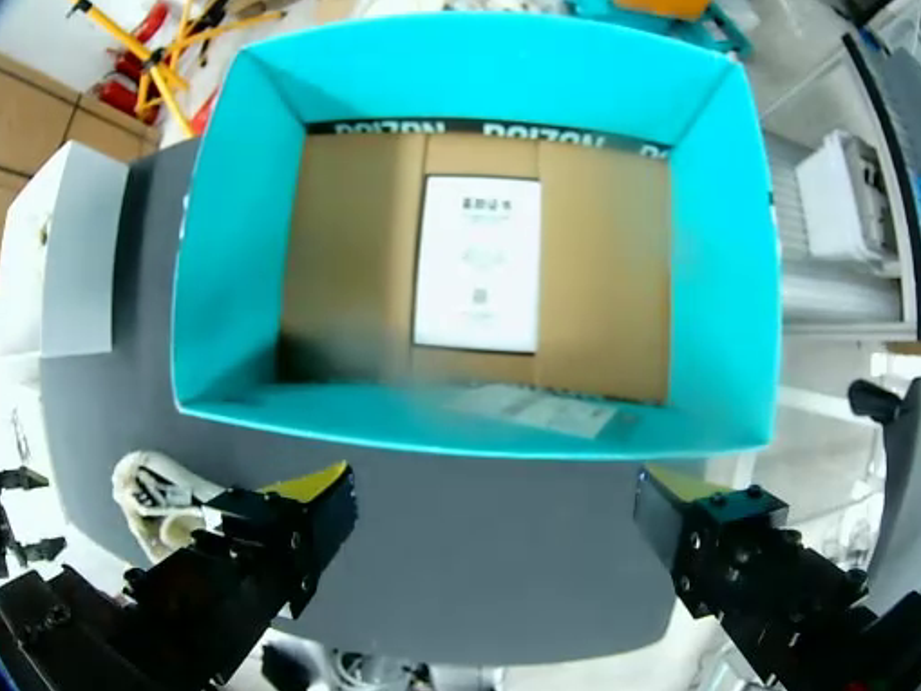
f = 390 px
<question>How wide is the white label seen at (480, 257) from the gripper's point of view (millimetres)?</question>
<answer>Best guess: 111 mm.</answer>
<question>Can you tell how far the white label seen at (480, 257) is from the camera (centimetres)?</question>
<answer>About 34.5 cm.</answer>
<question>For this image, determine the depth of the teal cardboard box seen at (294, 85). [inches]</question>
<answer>It's roughly 10.0 in from the lens.</answer>
